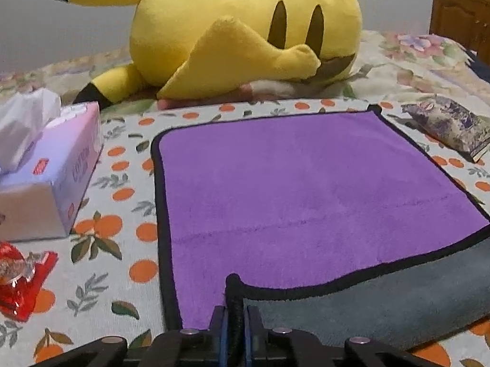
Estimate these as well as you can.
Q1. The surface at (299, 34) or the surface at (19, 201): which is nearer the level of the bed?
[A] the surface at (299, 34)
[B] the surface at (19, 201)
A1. [B]

